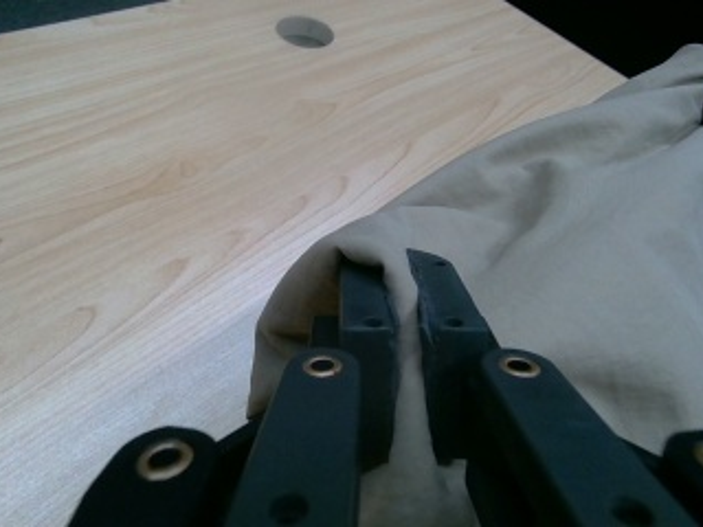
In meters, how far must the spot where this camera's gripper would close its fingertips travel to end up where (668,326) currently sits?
0.070

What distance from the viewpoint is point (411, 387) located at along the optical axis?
8.3 centimetres

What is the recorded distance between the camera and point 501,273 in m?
0.127

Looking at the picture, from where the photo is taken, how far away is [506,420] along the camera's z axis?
0.205ft

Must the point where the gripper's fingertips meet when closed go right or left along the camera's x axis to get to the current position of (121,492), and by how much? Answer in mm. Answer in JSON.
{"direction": "left", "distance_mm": 34}

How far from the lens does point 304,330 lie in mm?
120

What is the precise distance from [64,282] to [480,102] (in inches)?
13.03

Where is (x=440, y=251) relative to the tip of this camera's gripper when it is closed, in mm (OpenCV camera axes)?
(17, -11, 19)

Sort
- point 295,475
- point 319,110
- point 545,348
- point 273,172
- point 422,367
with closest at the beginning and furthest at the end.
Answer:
1. point 295,475
2. point 422,367
3. point 545,348
4. point 273,172
5. point 319,110

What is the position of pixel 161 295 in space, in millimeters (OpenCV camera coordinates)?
(-96, 16, 239)

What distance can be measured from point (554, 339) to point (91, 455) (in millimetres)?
184

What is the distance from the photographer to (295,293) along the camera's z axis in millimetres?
112

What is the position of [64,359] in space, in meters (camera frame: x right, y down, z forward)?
(-0.129, 0.043, 0.212)

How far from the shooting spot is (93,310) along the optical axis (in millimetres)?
227

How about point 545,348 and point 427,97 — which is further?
point 427,97

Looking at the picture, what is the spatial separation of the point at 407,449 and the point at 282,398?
0.026 meters

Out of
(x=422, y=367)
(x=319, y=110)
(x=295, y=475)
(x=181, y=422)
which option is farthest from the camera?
(x=319, y=110)

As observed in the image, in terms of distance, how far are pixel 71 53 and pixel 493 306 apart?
357mm

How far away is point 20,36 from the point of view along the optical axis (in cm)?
33.5

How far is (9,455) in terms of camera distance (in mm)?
186

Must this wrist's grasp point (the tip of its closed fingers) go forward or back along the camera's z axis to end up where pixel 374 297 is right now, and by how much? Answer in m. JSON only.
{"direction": "back", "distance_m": 0.025}

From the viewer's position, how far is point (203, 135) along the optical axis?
1.023 ft

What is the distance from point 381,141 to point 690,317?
25.2 centimetres

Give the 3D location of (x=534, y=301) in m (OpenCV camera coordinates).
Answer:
(0.044, 0.009, 0.114)

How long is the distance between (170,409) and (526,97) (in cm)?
37.5

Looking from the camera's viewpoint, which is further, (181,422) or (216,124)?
(216,124)

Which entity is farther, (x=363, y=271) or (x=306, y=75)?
(x=306, y=75)
